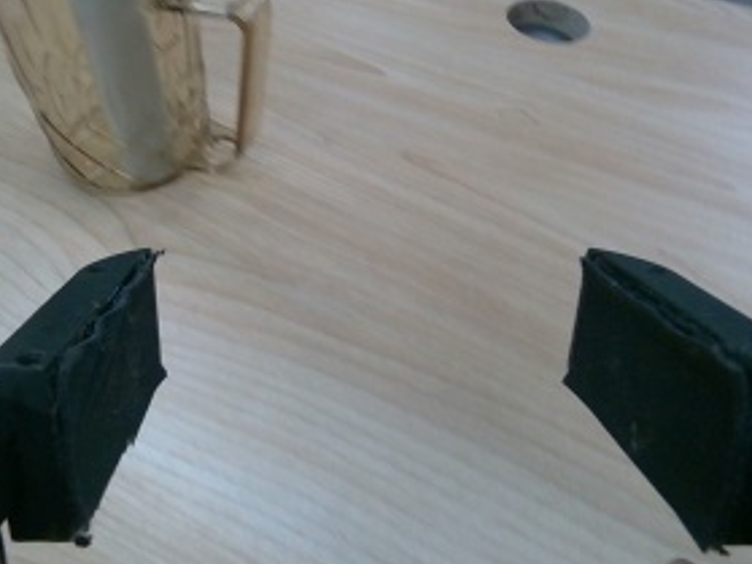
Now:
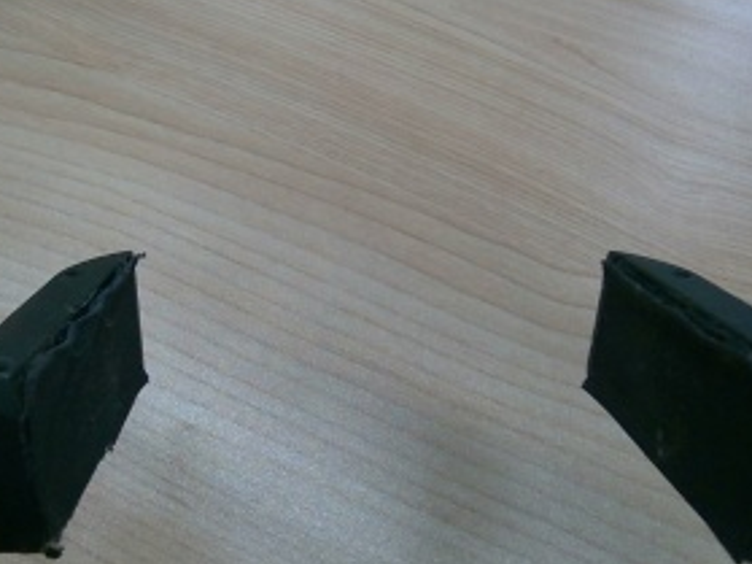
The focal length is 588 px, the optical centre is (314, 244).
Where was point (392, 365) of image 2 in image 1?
out of view
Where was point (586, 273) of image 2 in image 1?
hidden
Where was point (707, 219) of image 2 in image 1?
out of view
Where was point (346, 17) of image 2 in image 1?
[475, 229]
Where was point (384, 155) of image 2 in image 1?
[517, 369]
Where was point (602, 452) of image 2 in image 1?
out of view
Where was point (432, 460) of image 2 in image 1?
out of view
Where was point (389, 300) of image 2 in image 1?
[533, 513]
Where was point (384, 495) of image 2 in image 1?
out of view
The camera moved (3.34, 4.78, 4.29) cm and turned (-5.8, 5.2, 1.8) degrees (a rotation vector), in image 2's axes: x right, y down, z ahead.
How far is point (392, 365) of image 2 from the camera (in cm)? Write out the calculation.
In image 1: out of view, so can't triangulate
Depth by eye ≈ 13.9 cm
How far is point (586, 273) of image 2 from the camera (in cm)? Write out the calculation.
In image 1: hidden, so can't triangulate
Depth by eye ≈ 15.8 cm
